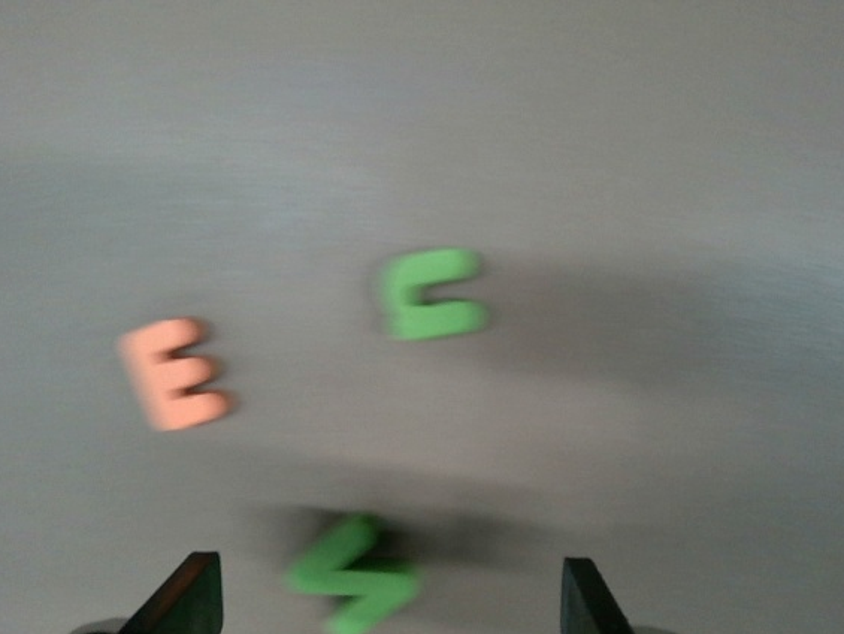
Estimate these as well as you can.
Determine whether the green foam C-shaped letter at column 432, row 319 is down or up from the chunky green foam S-like letter at column 350, row 577 in the image.
=> up
Will a move to the left bring the gripper farther from the chunky green foam S-like letter at column 350, row 577? Return a boolean.
=> False
Would the fingertips move past the chunky green foam S-like letter at column 350, row 577 with the gripper advancing 2 cm? Return a boolean.
=> True
To open up space between the gripper and the green foam C-shaped letter at column 432, row 319, which way should the gripper move sideways?
=> left
